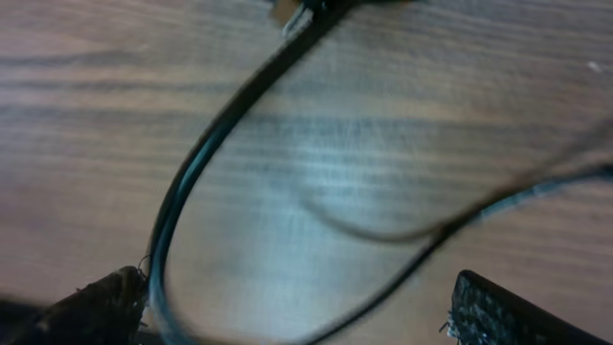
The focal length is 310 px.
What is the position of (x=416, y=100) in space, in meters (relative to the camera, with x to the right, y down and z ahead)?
(0.042, -0.026, 0.115)

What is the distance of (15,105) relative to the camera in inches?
5.53

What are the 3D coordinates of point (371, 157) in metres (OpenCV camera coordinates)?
(0.028, -0.006, 0.131)

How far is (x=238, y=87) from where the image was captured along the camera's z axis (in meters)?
0.122

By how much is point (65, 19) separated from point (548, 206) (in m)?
0.209

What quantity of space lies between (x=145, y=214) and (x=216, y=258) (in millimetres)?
46

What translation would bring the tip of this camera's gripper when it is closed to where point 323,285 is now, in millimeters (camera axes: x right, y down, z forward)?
(11, 30, 82)

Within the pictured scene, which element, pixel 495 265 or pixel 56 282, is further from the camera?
pixel 56 282

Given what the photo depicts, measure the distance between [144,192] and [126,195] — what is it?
1.1 cm

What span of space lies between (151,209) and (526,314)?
161 millimetres

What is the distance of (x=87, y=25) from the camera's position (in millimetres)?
117

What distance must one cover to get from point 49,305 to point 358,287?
233 millimetres

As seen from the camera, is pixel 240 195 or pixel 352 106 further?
pixel 240 195

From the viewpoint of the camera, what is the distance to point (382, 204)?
14.2 cm

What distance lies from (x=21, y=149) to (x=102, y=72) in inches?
2.80

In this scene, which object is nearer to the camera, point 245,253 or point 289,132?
point 289,132

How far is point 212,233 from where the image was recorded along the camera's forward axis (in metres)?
0.167

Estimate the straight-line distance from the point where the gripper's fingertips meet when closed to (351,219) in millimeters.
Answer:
60

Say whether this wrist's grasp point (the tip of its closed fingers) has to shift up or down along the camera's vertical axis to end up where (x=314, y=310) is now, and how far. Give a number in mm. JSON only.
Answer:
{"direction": "down", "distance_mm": 52}

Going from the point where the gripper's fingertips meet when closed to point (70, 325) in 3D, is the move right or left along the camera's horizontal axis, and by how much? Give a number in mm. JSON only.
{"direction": "left", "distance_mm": 48}

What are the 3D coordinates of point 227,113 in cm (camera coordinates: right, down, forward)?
(-3.1, -2.4, 12.8)

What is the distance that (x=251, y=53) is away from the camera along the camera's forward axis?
114 mm

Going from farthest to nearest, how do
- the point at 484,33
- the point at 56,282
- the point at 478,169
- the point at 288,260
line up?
1. the point at 56,282
2. the point at 288,260
3. the point at 478,169
4. the point at 484,33

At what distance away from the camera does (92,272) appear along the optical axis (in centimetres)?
20.2

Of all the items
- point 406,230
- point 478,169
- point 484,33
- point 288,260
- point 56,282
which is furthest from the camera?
point 56,282

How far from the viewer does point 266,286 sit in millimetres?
185

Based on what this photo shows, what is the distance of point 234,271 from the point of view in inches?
7.15
